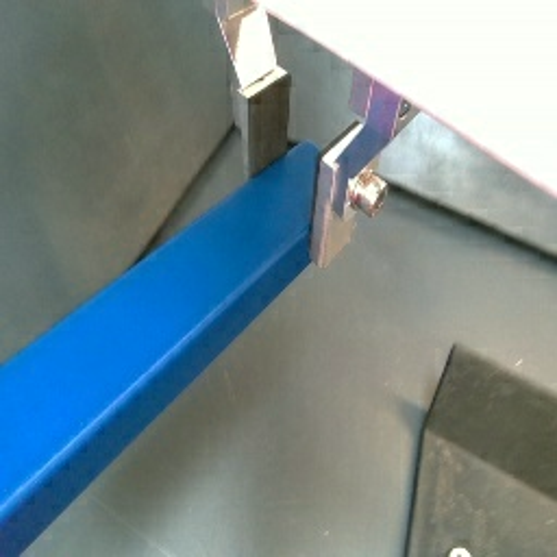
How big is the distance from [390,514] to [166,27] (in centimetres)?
30.1

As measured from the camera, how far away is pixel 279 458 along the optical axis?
19.0 cm

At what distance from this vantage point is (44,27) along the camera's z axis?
207 millimetres

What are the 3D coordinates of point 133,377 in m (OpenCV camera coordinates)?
(-0.044, 0.023, 0.107)

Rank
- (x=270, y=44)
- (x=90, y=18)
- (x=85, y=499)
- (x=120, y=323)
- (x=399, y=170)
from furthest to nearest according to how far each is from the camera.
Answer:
(x=399, y=170) → (x=90, y=18) → (x=85, y=499) → (x=270, y=44) → (x=120, y=323)

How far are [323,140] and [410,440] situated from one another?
0.646ft

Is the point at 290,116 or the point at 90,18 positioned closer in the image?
the point at 90,18

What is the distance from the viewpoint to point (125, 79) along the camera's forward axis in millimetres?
242

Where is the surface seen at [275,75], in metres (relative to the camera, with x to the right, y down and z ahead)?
(0.001, -0.066, 0.144)

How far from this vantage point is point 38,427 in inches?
3.86

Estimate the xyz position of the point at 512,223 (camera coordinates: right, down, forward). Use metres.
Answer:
(0.191, -0.034, 0.267)

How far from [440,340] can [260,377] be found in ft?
0.410

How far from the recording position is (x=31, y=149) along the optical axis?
198mm

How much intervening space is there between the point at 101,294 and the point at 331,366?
144 mm

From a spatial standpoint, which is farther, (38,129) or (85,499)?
(38,129)

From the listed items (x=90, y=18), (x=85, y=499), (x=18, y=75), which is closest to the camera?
(x=85, y=499)

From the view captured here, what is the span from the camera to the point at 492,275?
260 millimetres

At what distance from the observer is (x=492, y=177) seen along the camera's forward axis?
0.882ft

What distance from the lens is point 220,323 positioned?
0.123 meters

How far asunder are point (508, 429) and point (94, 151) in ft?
0.913

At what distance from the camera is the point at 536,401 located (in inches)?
6.99

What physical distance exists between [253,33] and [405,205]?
200 millimetres

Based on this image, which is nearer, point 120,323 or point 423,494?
point 120,323
